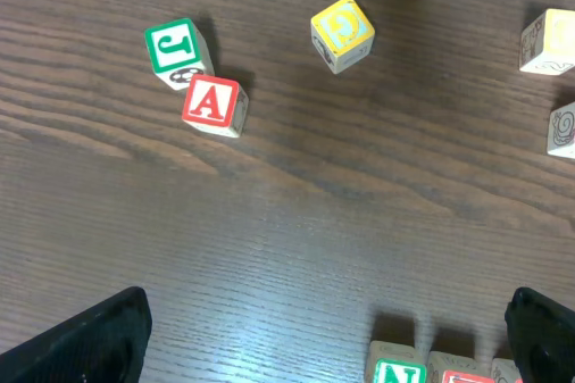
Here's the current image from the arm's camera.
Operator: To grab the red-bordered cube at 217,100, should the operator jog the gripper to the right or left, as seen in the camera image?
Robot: left
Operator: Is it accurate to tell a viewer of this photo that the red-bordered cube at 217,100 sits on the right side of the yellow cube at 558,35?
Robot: no
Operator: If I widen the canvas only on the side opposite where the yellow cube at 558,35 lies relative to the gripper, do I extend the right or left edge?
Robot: left
